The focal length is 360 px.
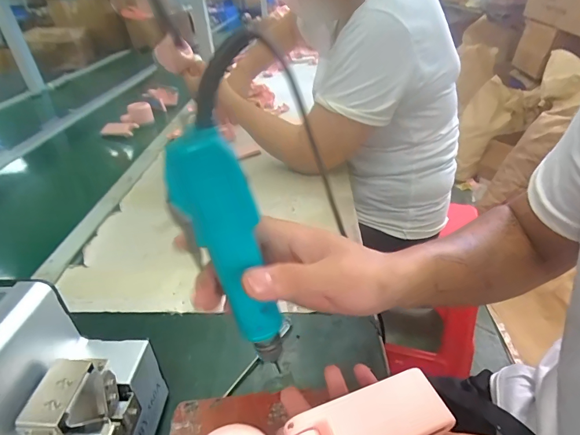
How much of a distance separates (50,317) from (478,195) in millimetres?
2017

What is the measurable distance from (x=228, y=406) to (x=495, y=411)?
1.014 ft

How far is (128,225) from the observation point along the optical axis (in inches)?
22.19

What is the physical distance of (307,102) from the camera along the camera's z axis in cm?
164.1

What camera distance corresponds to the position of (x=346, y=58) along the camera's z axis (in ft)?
1.749

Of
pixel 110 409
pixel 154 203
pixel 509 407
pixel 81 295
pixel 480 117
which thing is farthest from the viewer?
pixel 480 117

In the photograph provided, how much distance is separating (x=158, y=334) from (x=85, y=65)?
6.464ft

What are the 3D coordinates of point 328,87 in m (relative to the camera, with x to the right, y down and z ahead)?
(0.063, -0.213, 0.580)

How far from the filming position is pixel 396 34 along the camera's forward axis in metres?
0.504

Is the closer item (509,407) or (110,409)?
(110,409)

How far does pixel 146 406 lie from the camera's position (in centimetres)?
28.9

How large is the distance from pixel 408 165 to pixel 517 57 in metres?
2.122

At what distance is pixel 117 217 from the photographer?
22.68 inches

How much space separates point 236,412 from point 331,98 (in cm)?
46.7

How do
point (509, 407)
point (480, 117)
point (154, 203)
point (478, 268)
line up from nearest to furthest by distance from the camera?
1. point (478, 268)
2. point (509, 407)
3. point (154, 203)
4. point (480, 117)

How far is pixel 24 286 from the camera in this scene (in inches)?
9.96

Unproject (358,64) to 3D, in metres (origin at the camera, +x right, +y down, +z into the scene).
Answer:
(0.102, -0.228, 0.529)

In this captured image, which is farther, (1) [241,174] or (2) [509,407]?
(2) [509,407]

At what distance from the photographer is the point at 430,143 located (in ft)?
2.180

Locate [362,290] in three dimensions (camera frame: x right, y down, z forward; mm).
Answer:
(49, 49, 239)

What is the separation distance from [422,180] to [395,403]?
0.536m

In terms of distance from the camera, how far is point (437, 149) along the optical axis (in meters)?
0.677

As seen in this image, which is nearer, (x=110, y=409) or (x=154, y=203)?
(x=110, y=409)
